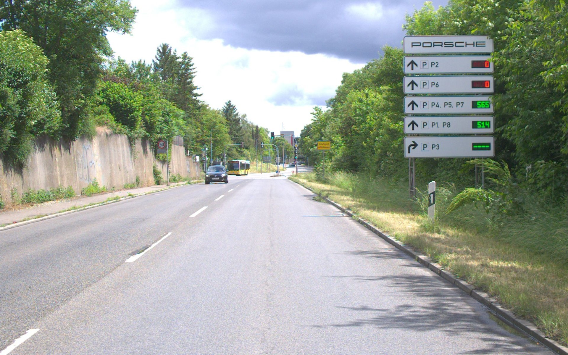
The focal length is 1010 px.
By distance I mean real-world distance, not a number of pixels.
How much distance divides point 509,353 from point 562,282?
420 cm

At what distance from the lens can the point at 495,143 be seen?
28.0 metres

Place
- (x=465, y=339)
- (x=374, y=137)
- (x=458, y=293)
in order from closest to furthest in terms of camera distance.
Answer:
(x=465, y=339) → (x=458, y=293) → (x=374, y=137)

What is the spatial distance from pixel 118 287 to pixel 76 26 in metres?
31.0

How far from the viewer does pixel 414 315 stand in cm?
1016

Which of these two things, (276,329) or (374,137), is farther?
(374,137)

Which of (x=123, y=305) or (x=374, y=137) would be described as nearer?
(x=123, y=305)

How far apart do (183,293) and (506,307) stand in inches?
145

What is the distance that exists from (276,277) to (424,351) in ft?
16.6

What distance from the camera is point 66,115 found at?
129ft

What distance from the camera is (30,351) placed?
8.07m

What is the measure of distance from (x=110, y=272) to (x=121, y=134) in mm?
41990

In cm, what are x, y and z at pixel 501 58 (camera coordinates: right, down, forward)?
(607, -317, 2801)

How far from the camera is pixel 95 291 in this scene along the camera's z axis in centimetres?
1179

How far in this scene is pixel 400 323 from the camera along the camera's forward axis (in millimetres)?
9661

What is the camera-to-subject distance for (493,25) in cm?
3026

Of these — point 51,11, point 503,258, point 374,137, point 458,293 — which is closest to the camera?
point 458,293

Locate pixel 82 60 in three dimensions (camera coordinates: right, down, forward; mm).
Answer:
(-8444, -4791, 42975)

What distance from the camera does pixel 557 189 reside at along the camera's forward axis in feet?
72.5

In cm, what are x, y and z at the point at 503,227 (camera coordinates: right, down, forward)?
(445, 107, 2039)

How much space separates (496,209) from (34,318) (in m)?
12.2

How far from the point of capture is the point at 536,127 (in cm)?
2345

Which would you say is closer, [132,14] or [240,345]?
[240,345]
